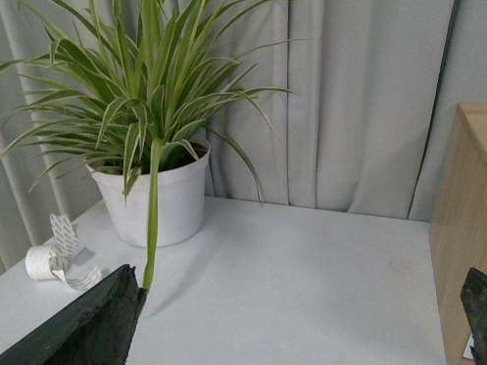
I'm aiming for the plant: left or right from here? Left!
